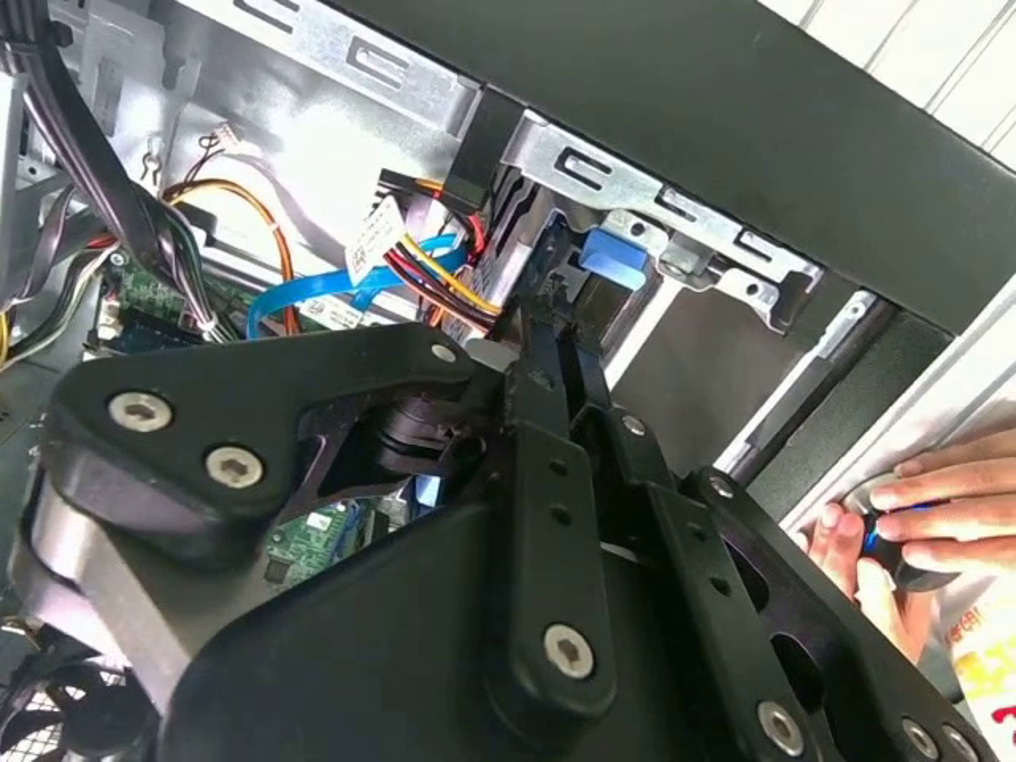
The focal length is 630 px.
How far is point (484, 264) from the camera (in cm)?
21.3
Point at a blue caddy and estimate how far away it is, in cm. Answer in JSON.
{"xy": [610, 259], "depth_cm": 15.3}
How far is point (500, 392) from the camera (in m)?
0.12
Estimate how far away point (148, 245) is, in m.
0.20
